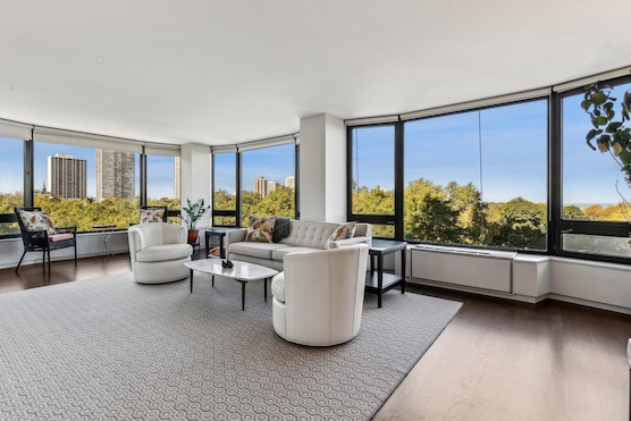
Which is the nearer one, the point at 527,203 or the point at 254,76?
the point at 254,76

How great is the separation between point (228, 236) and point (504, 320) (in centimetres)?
381

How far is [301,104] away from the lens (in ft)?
15.3

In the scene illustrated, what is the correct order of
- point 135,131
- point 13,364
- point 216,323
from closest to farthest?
1. point 13,364
2. point 216,323
3. point 135,131

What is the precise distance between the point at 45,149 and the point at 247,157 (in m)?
3.84

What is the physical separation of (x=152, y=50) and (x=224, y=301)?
104 inches

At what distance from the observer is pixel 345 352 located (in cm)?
251

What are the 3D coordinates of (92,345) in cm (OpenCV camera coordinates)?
(-179, 108, 254)

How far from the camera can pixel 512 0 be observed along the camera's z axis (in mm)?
2282

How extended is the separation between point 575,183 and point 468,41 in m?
2.31

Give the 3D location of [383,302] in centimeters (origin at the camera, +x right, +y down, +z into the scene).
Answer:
(77, 106, 375)

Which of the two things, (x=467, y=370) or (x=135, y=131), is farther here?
(x=135, y=131)

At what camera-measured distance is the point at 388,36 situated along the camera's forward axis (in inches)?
109

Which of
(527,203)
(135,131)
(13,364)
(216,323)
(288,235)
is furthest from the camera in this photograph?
(135,131)

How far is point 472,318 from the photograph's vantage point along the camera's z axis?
3353 millimetres

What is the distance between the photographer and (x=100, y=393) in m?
1.91

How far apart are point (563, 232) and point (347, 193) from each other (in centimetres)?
301

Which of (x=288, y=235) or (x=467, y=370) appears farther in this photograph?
(x=288, y=235)

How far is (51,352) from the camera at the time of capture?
2.41m

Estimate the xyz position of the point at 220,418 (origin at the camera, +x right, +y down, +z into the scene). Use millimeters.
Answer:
(-512, 1118, 1719)

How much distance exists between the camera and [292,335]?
2.62 metres

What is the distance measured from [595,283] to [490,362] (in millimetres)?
2135

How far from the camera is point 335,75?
3.60 m
